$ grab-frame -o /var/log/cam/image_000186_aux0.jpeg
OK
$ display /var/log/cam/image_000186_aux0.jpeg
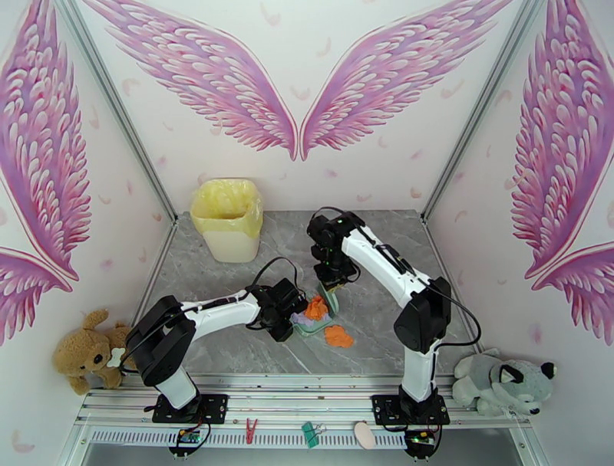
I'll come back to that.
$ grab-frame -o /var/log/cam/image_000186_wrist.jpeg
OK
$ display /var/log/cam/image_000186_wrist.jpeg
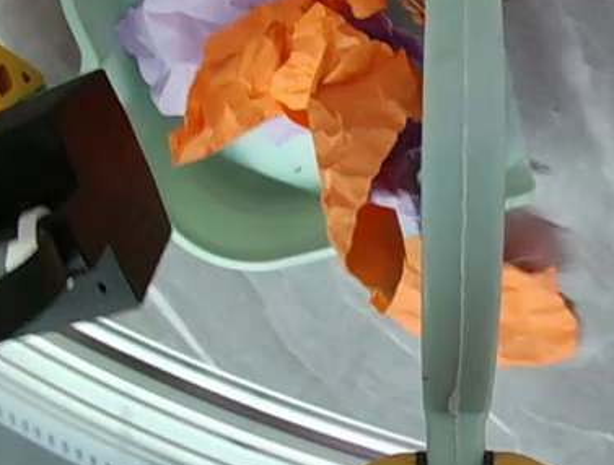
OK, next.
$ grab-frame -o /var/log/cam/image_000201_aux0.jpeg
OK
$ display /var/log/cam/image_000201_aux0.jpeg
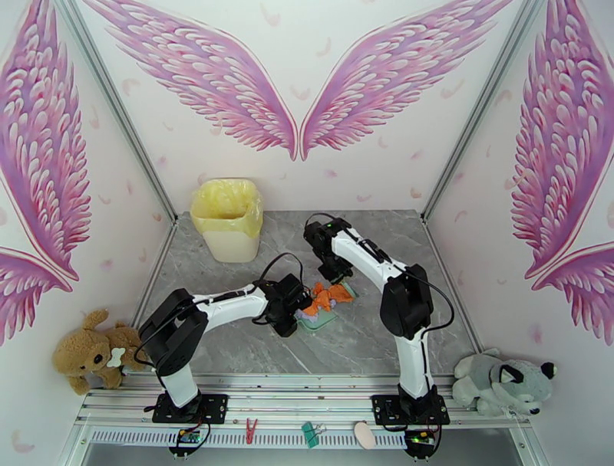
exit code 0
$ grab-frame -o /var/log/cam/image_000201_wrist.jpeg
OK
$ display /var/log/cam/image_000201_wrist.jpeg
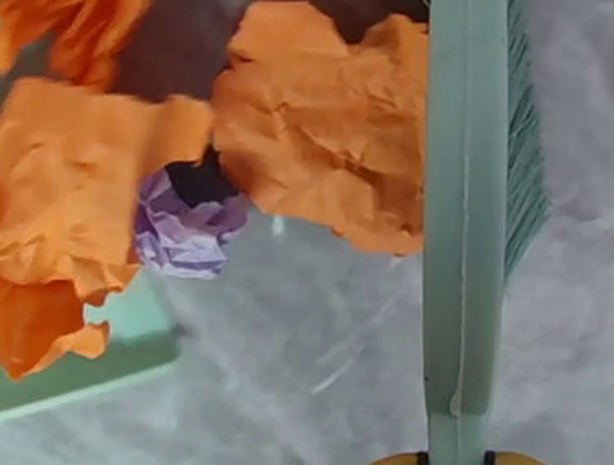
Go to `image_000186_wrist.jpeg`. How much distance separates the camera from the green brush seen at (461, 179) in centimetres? 7.5 centimeters
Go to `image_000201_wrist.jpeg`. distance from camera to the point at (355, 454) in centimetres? 26.7 centimeters
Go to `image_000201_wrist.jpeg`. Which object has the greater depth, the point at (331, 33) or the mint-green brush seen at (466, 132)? The point at (331, 33)
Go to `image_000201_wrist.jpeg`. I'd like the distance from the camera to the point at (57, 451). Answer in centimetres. 24.7 centimeters
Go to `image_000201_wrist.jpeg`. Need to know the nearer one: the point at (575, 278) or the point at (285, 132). The point at (285, 132)
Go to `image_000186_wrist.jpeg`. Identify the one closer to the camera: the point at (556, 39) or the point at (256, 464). The point at (556, 39)
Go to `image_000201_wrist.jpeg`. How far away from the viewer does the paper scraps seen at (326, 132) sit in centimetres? 15.3 centimeters
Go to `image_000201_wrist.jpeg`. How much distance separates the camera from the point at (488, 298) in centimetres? 7.7 centimeters
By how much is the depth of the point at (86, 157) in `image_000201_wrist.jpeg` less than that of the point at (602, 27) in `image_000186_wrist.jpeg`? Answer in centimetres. 4.7 centimeters
